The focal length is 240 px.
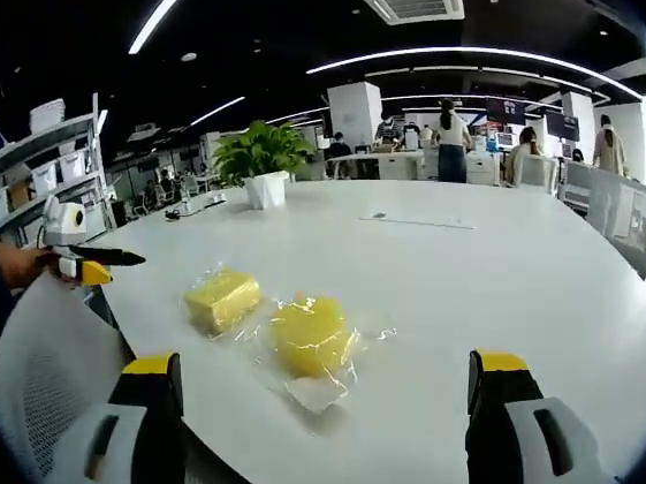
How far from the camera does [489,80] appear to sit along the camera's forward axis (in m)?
3.497

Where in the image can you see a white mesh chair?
(53,369)

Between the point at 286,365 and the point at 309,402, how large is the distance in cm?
5.3

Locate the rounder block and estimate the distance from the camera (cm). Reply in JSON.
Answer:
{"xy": [310, 337], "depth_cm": 20.5}

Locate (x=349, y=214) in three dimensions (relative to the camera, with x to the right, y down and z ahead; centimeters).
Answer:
(7.6, -7.8, 69.3)

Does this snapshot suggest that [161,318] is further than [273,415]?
Yes

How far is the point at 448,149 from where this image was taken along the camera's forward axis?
2290 millimetres

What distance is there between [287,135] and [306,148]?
3.54 inches

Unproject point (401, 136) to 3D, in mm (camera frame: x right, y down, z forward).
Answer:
(1567, -2134, 4396)

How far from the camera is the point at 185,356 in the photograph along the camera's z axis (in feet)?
0.761

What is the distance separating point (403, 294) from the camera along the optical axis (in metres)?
0.309

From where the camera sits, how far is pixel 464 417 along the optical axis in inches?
5.15

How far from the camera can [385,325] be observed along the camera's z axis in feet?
0.849

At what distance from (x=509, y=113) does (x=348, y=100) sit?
3.588 m

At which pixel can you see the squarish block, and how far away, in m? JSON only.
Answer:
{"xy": [222, 299], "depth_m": 0.287}

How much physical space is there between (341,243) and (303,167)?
1.632 ft

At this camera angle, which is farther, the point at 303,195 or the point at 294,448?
the point at 303,195

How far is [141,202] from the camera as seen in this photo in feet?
14.691

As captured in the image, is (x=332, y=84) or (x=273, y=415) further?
(x=332, y=84)

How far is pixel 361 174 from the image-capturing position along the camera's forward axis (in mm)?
4043
